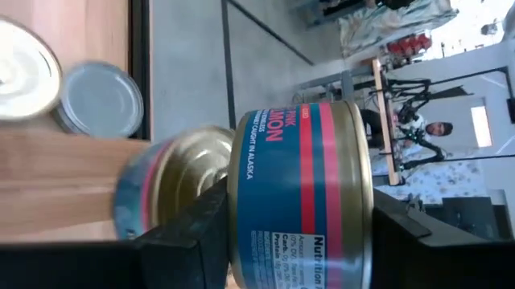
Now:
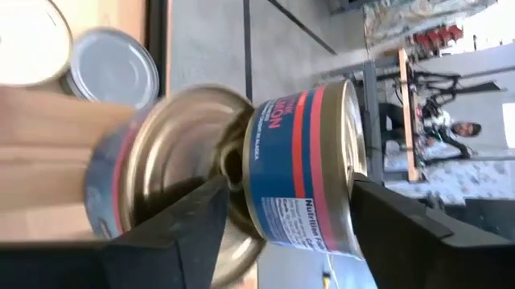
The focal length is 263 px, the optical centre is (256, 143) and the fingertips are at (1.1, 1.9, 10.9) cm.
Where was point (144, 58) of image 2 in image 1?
[129, 86]
